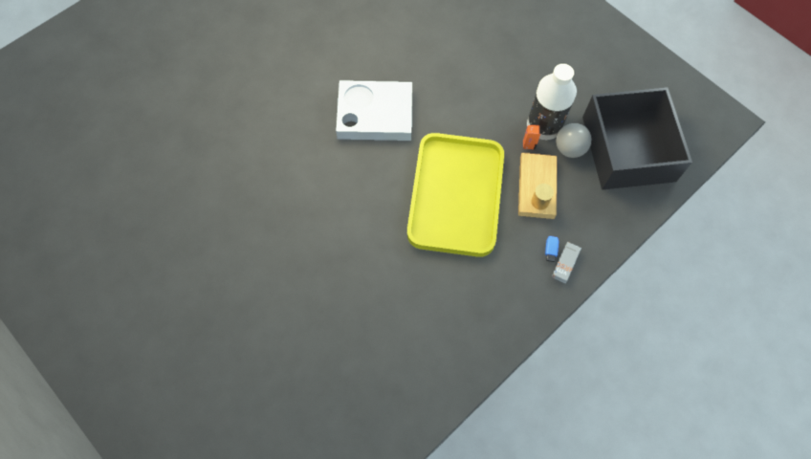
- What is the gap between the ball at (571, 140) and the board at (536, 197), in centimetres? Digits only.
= 0.9
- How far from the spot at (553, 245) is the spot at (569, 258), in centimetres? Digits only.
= 3.3
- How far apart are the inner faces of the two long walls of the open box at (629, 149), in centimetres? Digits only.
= 11.9
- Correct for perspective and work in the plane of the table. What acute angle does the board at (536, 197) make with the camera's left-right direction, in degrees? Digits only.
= 84
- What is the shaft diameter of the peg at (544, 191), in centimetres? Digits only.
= 2.9
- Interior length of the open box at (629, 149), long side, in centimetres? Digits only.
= 13.4
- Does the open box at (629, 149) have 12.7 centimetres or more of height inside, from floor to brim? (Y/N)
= N
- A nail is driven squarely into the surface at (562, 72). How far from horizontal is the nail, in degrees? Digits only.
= 90
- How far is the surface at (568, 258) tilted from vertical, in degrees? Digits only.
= 90
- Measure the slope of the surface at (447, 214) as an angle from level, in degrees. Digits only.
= 0
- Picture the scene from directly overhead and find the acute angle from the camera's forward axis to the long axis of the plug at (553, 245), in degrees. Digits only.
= 9
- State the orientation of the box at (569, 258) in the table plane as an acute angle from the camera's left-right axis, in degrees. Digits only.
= 63
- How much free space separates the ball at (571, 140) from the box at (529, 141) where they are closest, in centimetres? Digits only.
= 3.1
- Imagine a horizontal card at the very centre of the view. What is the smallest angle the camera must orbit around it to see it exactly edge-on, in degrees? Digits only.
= 66
